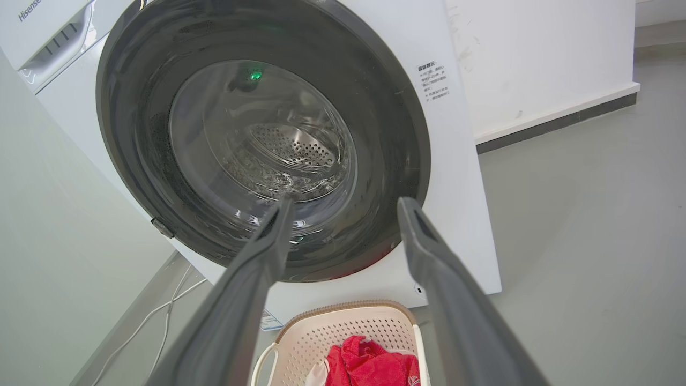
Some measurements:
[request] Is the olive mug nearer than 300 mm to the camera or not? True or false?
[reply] not found
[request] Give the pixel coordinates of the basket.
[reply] 348,329
